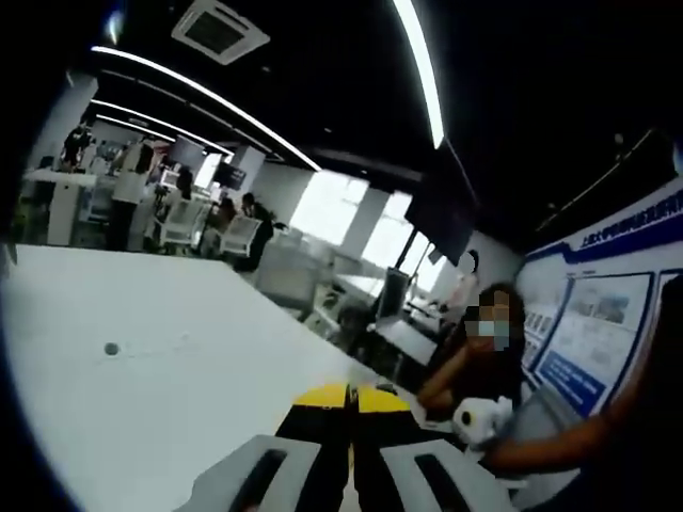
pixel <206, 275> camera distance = 2.7 ft.
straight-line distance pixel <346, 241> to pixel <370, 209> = 3.0 ft.
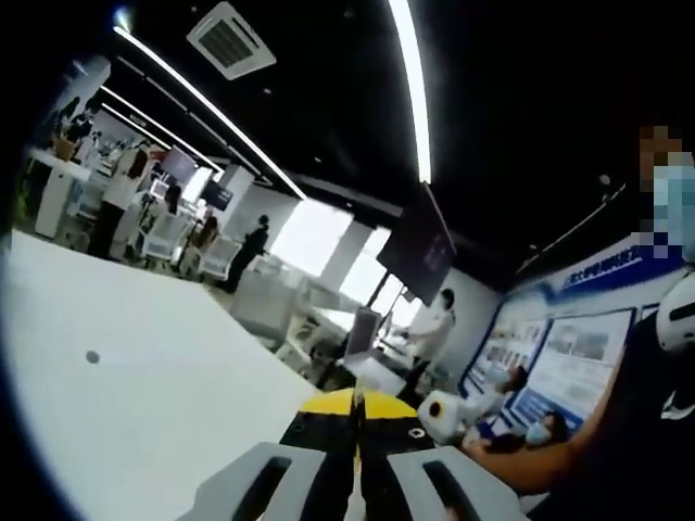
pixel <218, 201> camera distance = 9.5 ft.
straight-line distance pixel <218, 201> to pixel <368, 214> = 10.1 ft.
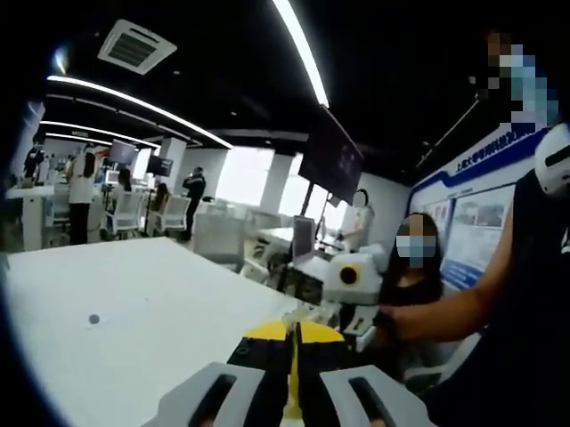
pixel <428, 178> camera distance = 9.5 ft.
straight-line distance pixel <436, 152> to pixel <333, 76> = 7.5 ft.
